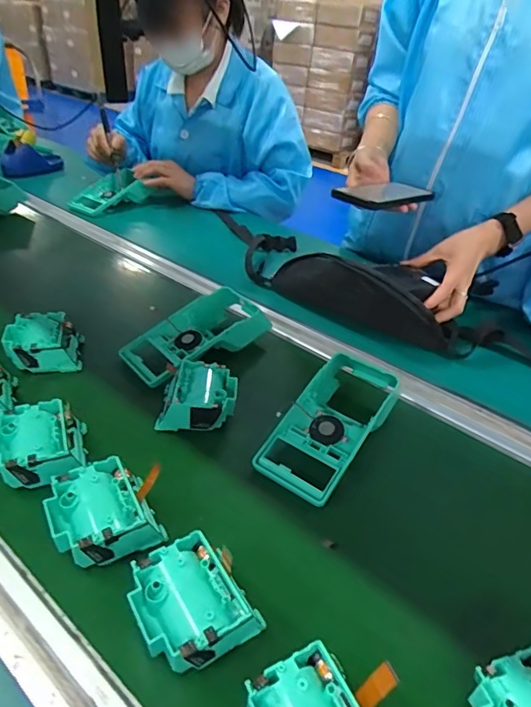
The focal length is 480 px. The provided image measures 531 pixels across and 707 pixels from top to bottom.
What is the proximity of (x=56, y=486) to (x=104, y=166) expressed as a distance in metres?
0.860

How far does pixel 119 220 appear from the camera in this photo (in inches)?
40.24

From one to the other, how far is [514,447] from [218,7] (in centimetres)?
94.4

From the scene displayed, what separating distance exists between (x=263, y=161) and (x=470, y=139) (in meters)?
0.508

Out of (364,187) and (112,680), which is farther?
(364,187)

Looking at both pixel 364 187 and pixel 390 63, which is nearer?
pixel 364 187

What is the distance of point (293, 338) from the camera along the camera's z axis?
0.658 m

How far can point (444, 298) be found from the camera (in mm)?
644

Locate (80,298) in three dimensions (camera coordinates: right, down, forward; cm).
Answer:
(-37.6, -11.1, 96.8)

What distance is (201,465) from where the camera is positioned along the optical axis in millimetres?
488

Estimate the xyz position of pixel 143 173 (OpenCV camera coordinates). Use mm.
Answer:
(-264, -389, 1033)

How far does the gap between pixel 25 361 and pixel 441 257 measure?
0.561m

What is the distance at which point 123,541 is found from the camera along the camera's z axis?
0.365 m

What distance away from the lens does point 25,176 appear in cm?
117.3

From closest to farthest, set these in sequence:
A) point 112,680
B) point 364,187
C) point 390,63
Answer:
point 112,680
point 364,187
point 390,63

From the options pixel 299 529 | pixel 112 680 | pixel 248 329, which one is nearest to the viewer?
pixel 112 680

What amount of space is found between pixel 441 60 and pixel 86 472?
0.717 meters

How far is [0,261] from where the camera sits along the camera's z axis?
82.0cm

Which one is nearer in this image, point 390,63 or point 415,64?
point 415,64

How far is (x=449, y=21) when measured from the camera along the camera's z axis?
67.3cm

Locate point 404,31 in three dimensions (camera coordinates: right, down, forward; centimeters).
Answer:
(21.9, -50.6, 75.0)

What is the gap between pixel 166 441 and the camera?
49.6cm

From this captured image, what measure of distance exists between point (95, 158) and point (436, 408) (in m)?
0.874
